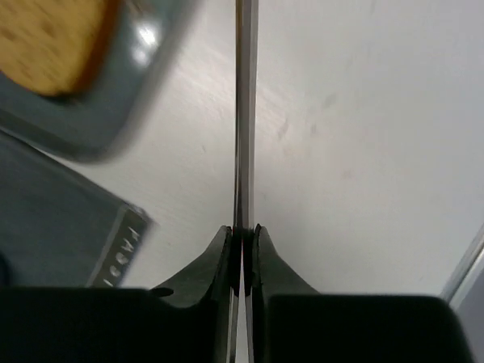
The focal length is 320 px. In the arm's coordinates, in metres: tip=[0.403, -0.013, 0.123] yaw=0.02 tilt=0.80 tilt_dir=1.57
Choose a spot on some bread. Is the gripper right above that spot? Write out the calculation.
Bread: pixel (54, 40)
Spot straight below the gripper: (248, 206)
Offset right in the picture ≈ -0.137 m
Offset up in the picture ≈ 0.119 m
Picture right, in the arm's axes = (cos(yaw), sin(yaw)) = (cos(0.02), sin(0.02)) = (1.000, 0.020)
Picture up, in the arm's axes = (-sin(yaw), cos(yaw)) = (-0.020, 1.000)
Move = offset right * picture right + offset up * picture up = -0.137 * (1.000, 0.020) + 0.119 * (-0.020, 1.000) = (-0.139, 0.116) m
New position = tip + move = (0.403, -0.013) + (-0.139, 0.116) = (0.264, 0.103) m
Length of the move = sqrt((-0.139)^2 + 0.116^2) = 0.181 m
Lined up (within 0.02 m)? 0.181 >= 0.02, so no
